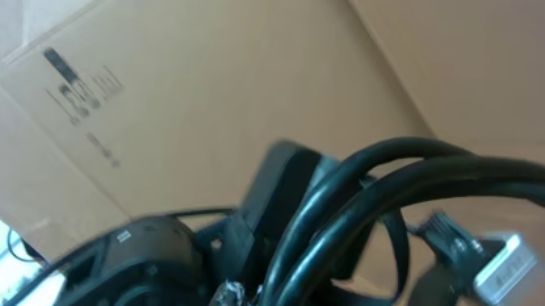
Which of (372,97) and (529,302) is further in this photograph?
(372,97)

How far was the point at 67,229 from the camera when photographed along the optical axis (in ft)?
2.390

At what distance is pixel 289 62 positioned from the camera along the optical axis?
0.896 m

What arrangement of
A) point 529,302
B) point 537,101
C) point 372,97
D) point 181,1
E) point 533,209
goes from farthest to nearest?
point 372,97
point 181,1
point 537,101
point 533,209
point 529,302

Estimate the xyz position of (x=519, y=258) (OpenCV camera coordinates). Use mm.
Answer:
(134, 57, 230)

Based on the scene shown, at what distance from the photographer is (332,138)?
0.961 meters

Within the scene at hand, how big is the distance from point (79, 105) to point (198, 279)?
2.003 ft

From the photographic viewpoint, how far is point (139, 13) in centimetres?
74.5

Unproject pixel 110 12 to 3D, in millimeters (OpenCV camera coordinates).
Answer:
(-275, -239, 721)

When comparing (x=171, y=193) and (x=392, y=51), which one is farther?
(x=392, y=51)

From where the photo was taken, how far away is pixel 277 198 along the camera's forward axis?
0.213m

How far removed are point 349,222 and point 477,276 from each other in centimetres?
18.4

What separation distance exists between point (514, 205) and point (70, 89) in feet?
2.466

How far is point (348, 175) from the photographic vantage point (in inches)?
3.62

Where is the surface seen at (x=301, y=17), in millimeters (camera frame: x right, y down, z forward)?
(61, -284, 895)

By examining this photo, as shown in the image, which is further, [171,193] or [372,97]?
[372,97]

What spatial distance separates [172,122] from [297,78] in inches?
11.17

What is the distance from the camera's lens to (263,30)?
33.87 inches

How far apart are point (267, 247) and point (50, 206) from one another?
623mm

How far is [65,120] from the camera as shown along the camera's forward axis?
70.6 centimetres

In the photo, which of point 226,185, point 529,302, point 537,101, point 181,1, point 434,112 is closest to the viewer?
point 529,302

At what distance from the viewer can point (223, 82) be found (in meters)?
0.835

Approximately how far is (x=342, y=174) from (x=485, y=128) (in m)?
0.845
